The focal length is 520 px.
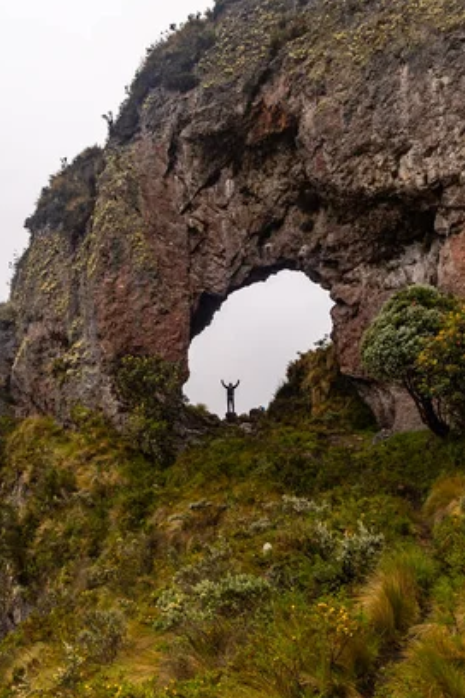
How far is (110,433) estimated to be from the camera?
23.3 meters

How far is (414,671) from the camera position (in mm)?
3852

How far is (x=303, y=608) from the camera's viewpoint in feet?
19.6

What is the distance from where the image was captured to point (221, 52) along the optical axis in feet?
95.1

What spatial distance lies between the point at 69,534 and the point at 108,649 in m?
12.5

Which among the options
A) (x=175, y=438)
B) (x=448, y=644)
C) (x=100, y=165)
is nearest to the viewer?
(x=448, y=644)

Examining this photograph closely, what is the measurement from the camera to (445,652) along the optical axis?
395 cm

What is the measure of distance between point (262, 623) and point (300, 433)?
57.4 ft

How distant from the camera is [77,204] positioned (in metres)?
31.2

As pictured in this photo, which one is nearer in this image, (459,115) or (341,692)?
(341,692)

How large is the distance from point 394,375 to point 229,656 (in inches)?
427

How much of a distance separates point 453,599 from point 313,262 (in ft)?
72.2

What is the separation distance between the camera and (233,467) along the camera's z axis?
17909mm

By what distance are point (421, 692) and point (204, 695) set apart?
1.77m

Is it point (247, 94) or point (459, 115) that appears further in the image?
point (247, 94)

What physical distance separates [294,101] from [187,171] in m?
6.22

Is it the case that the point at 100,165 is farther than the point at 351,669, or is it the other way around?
the point at 100,165

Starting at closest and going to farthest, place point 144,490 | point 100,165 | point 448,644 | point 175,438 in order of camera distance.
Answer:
point 448,644 < point 144,490 < point 175,438 < point 100,165

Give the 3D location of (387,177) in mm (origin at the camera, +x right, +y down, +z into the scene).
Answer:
(6323, -6929, 22649)

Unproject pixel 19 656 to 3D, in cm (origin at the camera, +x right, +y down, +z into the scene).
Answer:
(-482, 694, 1098)

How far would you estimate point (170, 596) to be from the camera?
7.76m

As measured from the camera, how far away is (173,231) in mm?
27738

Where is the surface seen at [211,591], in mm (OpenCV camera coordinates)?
(-299, 3382, 6959)
